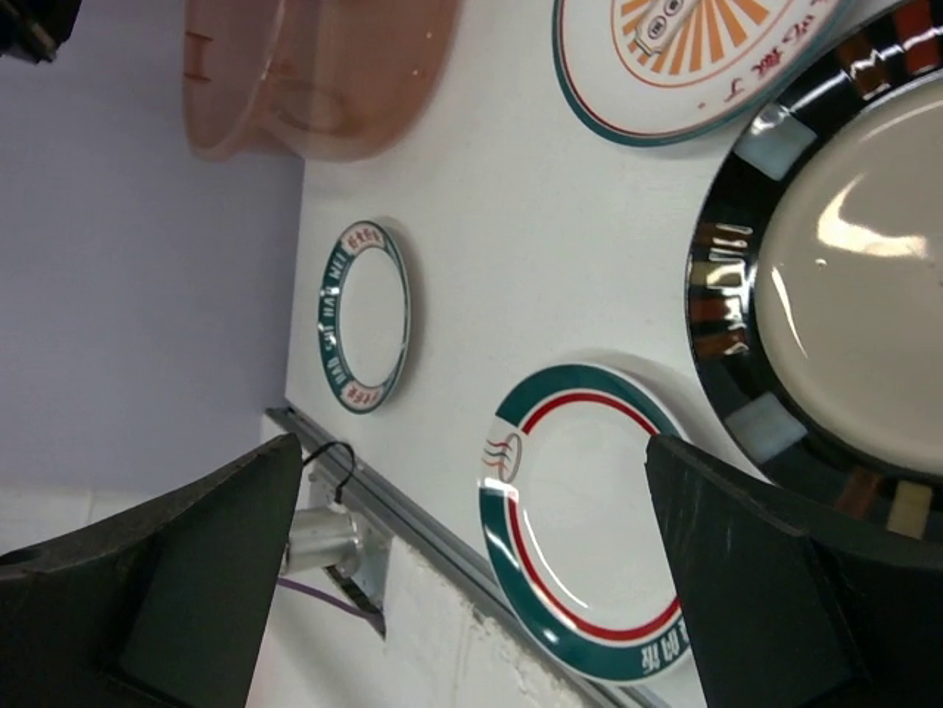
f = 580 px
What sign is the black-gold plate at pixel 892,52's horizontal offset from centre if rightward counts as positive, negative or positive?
positive
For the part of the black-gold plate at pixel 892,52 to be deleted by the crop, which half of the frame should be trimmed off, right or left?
right
